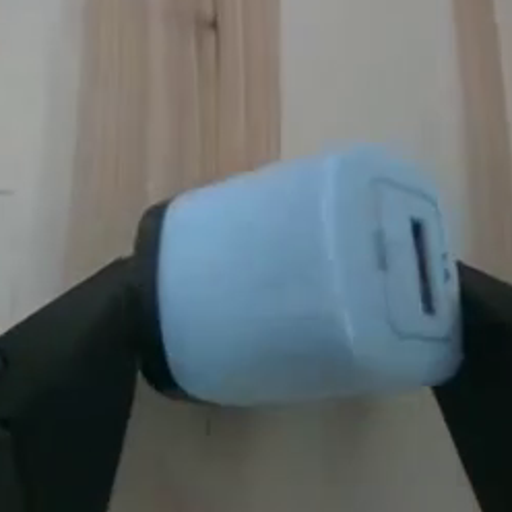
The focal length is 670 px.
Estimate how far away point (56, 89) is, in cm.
12.9
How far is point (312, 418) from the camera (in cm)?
11.0
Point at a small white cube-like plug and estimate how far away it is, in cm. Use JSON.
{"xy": [300, 290], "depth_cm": 7.8}
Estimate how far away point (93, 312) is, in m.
0.08
